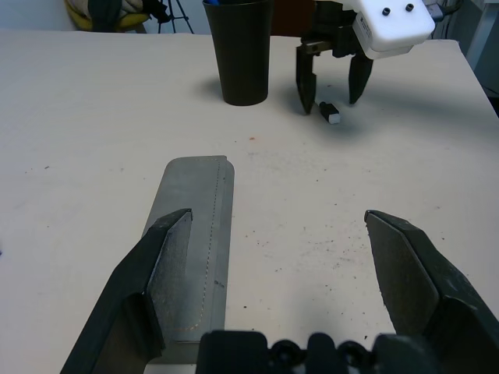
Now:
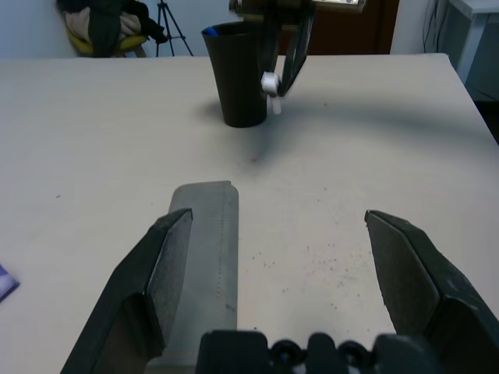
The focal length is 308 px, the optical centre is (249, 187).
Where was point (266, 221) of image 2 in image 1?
[262, 200]
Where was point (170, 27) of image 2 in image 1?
[173, 7]
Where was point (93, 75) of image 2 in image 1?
[91, 49]
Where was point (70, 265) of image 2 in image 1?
[55, 236]
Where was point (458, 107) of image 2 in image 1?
[467, 94]
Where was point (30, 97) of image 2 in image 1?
[23, 68]
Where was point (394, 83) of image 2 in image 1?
[401, 68]
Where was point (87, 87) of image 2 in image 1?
[84, 60]
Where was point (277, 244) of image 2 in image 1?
[273, 223]
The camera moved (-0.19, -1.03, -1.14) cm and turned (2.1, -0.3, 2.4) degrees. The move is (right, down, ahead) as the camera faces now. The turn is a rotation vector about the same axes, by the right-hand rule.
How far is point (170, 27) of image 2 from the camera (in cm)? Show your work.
Same point in image 1: (173, 7)
Lens distortion: small
Without the rotation = (173, 7) rotated by (-2.1, 0.3, -2.4) degrees = (169, 25)
Disparity in y = 25 - 27 = -2 px, too small to triangulate
Estimated depth ≈ 210.3 cm
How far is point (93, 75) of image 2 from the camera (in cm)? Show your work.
Same point in image 1: (91, 49)
Lens distortion: small
Without the rotation = (91, 49) rotated by (-2.1, 0.3, -2.4) degrees = (90, 69)
Disparity in y = 69 - 75 = -6 px, too small to triangulate
Estimated depth ≈ 68.7 cm
